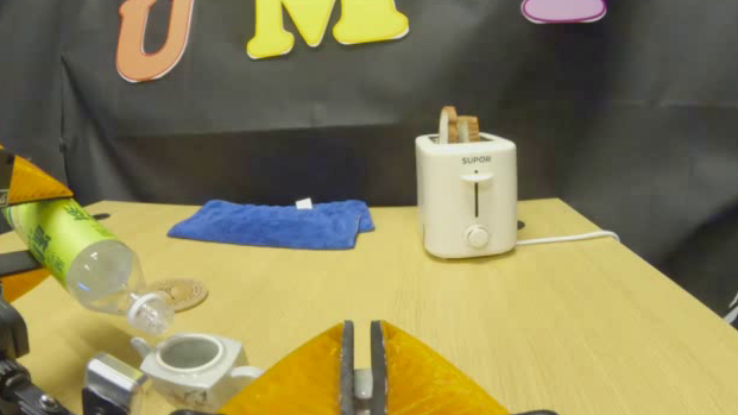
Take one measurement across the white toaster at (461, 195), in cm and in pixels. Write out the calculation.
Actual size: about 12.8 cm
Endpoints: (417, 197), (515, 193)
Size in pixels = sqrt((515 - 417)^2 + (197 - 193)^2) = 98 px
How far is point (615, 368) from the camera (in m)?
0.222
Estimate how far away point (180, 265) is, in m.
0.523
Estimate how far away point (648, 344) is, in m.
0.235
